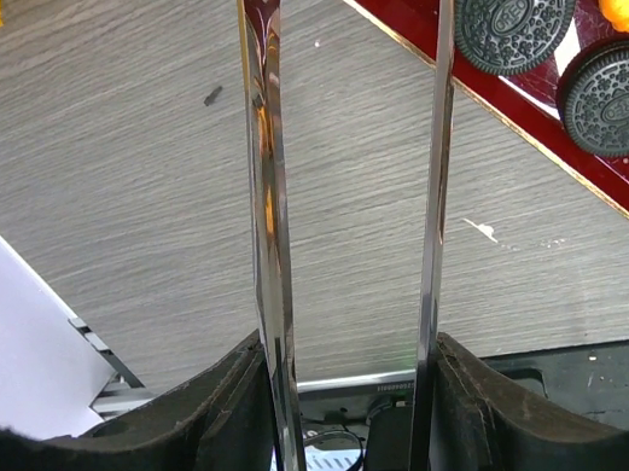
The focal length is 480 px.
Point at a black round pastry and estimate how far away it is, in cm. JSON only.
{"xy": [510, 27], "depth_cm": 18.1}
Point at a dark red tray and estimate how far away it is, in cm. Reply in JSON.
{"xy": [405, 10], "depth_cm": 18.9}
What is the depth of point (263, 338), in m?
0.125
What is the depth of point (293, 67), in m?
0.220
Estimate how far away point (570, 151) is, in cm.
20.7
